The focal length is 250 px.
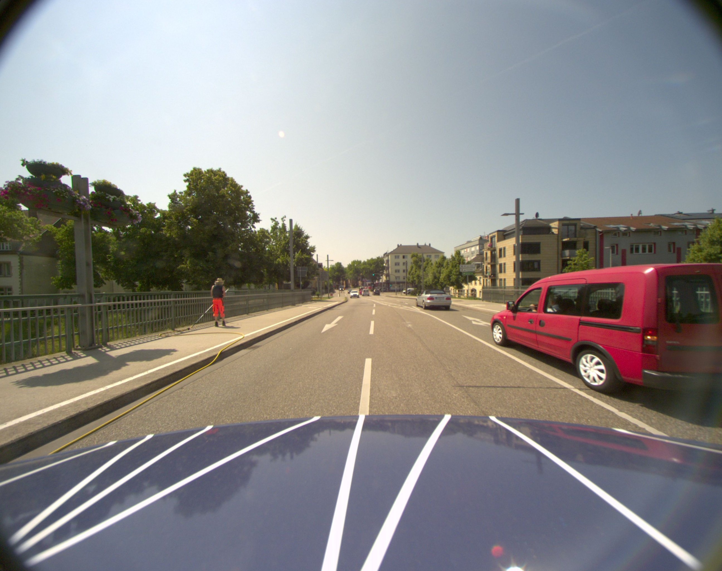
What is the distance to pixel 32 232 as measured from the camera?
2555 cm

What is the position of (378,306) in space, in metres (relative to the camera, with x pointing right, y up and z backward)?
(1.36, -1.53, -21.58)

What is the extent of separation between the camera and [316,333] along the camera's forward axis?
9231 millimetres

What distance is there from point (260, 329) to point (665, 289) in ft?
32.6

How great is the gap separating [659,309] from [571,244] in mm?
43618

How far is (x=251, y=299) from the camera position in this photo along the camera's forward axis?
13739 millimetres

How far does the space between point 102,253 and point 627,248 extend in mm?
68002

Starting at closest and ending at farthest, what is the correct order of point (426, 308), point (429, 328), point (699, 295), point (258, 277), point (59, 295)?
point (699, 295), point (429, 328), point (426, 308), point (258, 277), point (59, 295)

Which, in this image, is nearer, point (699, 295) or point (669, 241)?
point (699, 295)

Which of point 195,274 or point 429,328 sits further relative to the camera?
point 195,274

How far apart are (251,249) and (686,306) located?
1264 inches

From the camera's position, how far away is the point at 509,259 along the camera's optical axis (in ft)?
137

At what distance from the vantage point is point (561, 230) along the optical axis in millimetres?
37698

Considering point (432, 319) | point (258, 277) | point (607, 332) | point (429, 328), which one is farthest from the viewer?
point (258, 277)

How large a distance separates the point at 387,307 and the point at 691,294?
17465 millimetres

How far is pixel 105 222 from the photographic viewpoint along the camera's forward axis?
6150 millimetres

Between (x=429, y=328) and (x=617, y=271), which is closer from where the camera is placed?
(x=429, y=328)

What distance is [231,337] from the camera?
26.7 ft

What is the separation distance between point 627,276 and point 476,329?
146 ft

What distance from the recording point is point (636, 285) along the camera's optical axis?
3.10m

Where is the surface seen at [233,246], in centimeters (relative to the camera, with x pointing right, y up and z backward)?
(-1254, 404, -2471)

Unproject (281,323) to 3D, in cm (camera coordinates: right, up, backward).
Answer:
(-351, -154, -1102)

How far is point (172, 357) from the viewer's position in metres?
5.90
